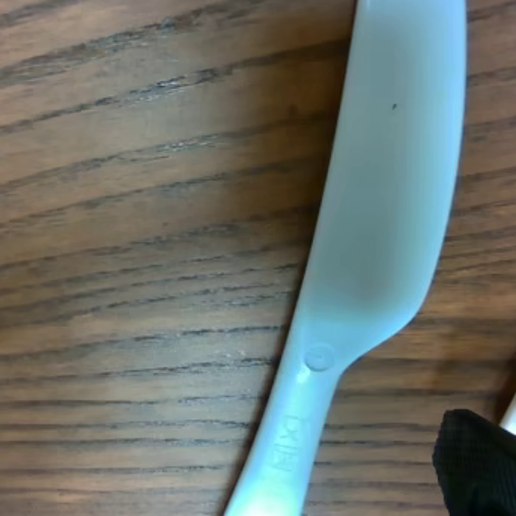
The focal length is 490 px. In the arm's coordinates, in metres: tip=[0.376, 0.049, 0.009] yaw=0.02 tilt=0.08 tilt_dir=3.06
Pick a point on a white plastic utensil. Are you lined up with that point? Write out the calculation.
White plastic utensil: pixel (384, 215)
Spot straight below the gripper: (202, 383)
Gap right in the image ≈ 0.033 m
Gap up in the image ≈ 0.042 m
Image right, in the arm's axes = (cos(yaw), sin(yaw)) = (cos(0.02), sin(0.02)) = (1.000, 0.020)
Image up, in the arm's axes = (-sin(yaw), cos(yaw)) = (-0.020, 1.000)
Move = gap right × image right + gap up × image up = 0.033 × (1.000, 0.020) + 0.042 × (-0.020, 1.000) = (0.032, 0.043) m
New position = tip + move = (0.376, 0.049) + (0.032, 0.043) = (0.408, 0.092) m
Length of the move = √(0.032² + 0.043²) = 0.054 m
Lined up (within 0.02 m)? 0.054 ≥ 0.02, so no
